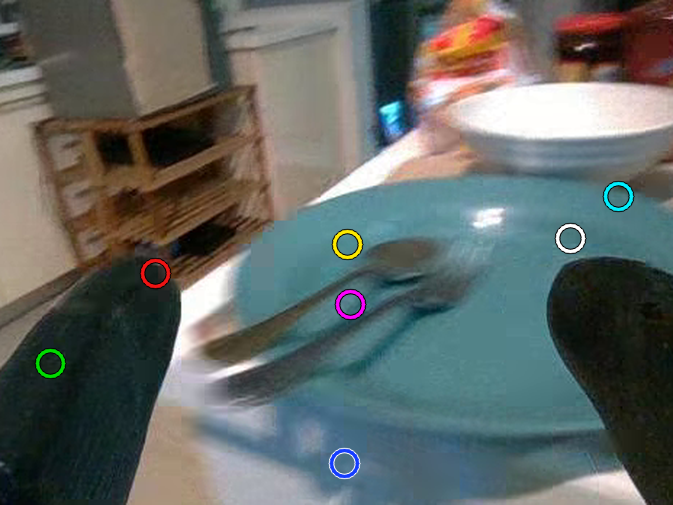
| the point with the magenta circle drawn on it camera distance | 28.4 cm |
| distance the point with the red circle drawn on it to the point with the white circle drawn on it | 26.4 cm |
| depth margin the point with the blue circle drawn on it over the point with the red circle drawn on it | 14.4 cm |
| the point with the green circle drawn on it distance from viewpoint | 6.8 cm |
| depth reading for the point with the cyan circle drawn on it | 30.6 cm |
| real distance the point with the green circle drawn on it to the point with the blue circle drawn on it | 18.9 cm |
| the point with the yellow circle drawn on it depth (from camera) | 33.6 cm |
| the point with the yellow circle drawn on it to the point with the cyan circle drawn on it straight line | 14.3 cm |
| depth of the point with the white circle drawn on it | 31.1 cm |
